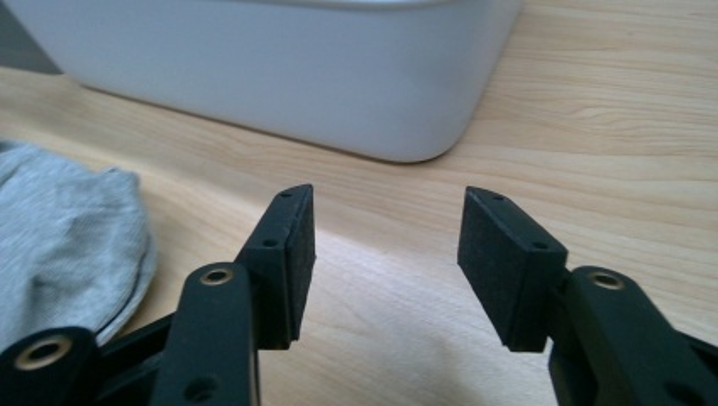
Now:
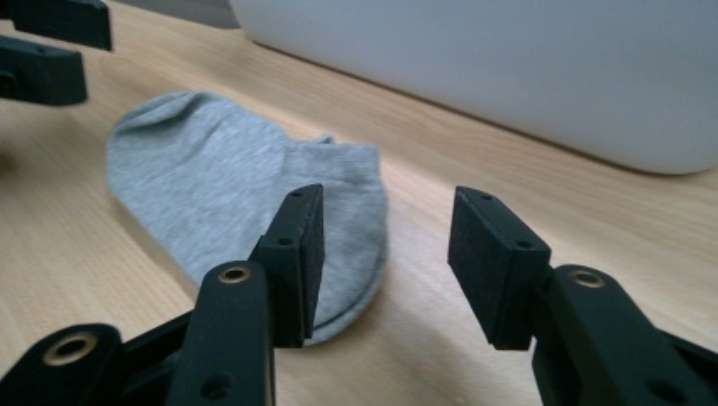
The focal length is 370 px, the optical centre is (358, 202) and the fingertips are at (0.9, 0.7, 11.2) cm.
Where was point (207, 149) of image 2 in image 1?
[2, 195]
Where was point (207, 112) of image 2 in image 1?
[4, 159]
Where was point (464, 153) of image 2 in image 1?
[258, 166]
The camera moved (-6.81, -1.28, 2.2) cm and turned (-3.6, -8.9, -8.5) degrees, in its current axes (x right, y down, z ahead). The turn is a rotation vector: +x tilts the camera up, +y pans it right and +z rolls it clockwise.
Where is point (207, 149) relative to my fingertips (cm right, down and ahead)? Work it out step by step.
Match in image 1: (2, 195)
Lens distortion: small
Corrected for the turn = (2, 195) rotated by (3.6, 8.9, 8.5) degrees = (103, 131)
Shift in x = 103 - 207 = -104 px
Pixels from centre = 103 - 358 = -255 px
Depth = (focal length * move right - pixels from centre * move ahead) / shift = (370 * (-6.81) - (-255) * 2.2) / (-104) = (-2519.7 - (-561)) / (-104) = -1958.7 / (-104) = 18.8 cm
Right of the camera = (x - centre x) * depth / focal length = (207 - 358) * 18.8 / 370 = -7.7 cm
Down from the camera = (y - centre y) * depth / focal length = (149 - 202) * 18.8 / 370 = -2.7 cm
Offset = (right, down, depth) - fingertips = (-7.7, -2.7, 18.8) - (0.9, 0.7, 11.2) = (-8.6, -3.4, 7.6) cm
Between the fingers? no
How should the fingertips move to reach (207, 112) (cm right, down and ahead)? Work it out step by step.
Match in image 1: (4, 159)
Lens distortion: small
Corrected for the turn = (4, 159) rotated by (3.6, 8.9, 8.5) degrees = (107, 99)
Shift in x = 107 - 207 = -100 px
Pixels from centre = 107 - 358 = -251 px
Depth = (focal length * move right - pixels from centre * move ahead) / shift = (370 * (-6.81) - (-251) * 2.2) / (-100) = (-2519.7 - (-552.2)) / (-100) = -1967.5 / (-100) = 19.7 cm
Right of the camera = (x - centre x) * depth / focal length = (207 - 358) * 19.7 / 370 = -8.0 cm
Down from the camera = (y - centre y) * depth / focal length = (112 - 202) * 19.7 / 370 = -4.8 cm
Offset = (right, down, depth) - fingertips = (-8.0, -4.8, 19.7) - (0.9, 0.7, 11.2) = (-8.9, -5.5, 8.5) cm
Between the fingers? no
